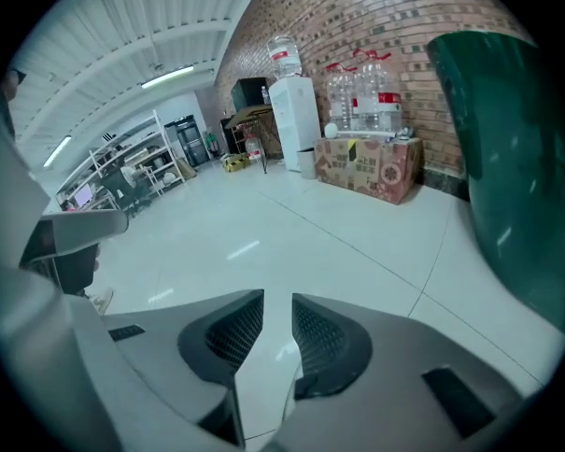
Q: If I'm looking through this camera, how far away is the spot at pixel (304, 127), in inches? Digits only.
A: 41.2
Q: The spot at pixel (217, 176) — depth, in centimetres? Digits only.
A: 232.3
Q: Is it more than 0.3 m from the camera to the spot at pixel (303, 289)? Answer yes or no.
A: yes
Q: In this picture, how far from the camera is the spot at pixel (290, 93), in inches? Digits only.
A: 33.7
